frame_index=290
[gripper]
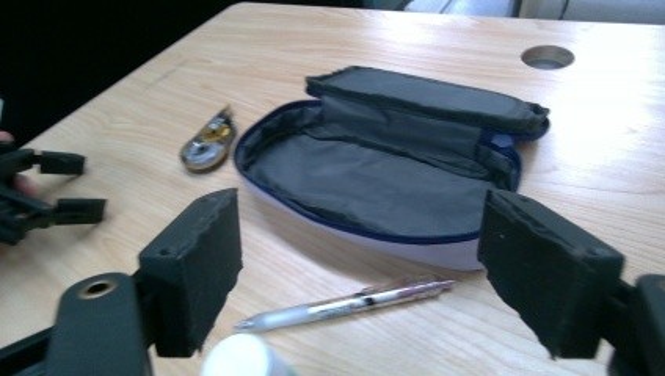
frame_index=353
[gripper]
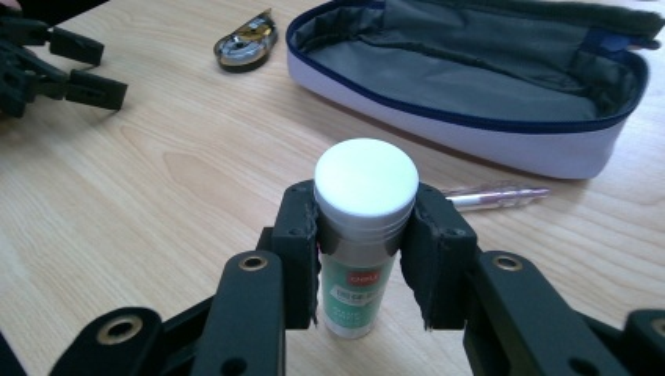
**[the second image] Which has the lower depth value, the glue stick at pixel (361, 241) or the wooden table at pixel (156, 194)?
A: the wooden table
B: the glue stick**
B

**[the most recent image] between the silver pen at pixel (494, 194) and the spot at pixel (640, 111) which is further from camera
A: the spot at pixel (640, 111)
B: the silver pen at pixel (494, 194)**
A

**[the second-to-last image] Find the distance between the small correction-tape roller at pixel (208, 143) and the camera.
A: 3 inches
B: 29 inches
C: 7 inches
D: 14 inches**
D

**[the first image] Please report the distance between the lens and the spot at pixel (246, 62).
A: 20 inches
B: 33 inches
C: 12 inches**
A

